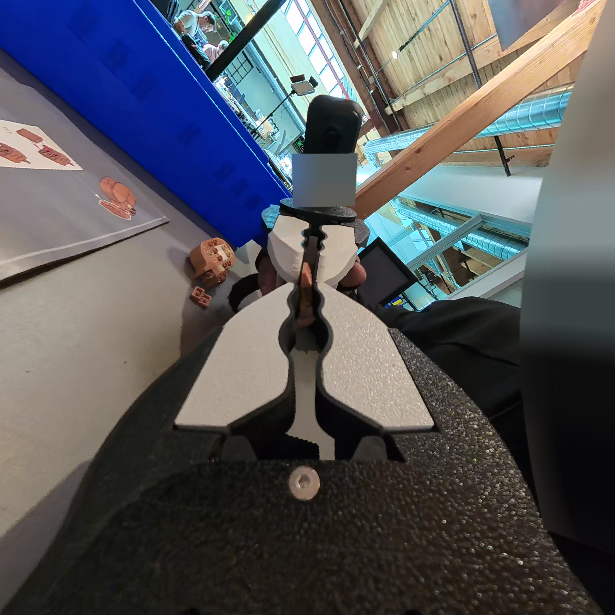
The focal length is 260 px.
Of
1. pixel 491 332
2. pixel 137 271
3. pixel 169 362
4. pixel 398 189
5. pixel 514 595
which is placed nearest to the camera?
pixel 514 595

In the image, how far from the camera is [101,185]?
20.1cm

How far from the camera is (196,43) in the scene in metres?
3.77

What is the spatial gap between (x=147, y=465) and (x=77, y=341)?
104 mm

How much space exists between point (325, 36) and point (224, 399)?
22.663 feet

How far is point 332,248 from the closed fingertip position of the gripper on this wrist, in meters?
0.05

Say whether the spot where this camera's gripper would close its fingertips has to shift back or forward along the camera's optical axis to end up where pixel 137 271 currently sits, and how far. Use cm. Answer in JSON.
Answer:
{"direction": "forward", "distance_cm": 3.9}

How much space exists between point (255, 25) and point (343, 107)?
148.7 cm

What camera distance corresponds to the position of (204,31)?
3.86 metres

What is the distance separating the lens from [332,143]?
220 millimetres

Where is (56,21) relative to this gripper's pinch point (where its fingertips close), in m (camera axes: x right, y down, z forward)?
(-0.188, -0.205, 0.052)

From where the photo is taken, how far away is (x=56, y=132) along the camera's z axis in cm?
19.4

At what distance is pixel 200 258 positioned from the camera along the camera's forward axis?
0.24m

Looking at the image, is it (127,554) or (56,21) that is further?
(56,21)

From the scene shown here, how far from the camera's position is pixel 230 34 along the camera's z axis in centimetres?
469.4

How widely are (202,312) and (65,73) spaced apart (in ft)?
0.75

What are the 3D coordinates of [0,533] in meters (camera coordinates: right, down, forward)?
(-0.090, 0.066, 0.075)

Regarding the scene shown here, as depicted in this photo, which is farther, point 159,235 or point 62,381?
point 159,235

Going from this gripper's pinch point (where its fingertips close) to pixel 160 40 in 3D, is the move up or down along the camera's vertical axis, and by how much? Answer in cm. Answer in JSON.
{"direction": "up", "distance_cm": 20.7}

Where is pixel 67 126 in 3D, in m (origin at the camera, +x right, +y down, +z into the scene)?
(-0.194, -0.147, 0.209)

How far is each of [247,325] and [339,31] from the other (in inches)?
273.80

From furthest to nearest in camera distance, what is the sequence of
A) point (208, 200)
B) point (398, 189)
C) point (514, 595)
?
point (398, 189) → point (208, 200) → point (514, 595)

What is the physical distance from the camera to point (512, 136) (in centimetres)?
327.8

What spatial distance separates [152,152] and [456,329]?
0.44 m

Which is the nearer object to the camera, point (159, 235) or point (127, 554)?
point (127, 554)

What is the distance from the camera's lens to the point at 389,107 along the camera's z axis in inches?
193.12

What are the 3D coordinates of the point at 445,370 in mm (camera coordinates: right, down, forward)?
(177, 80, 331)
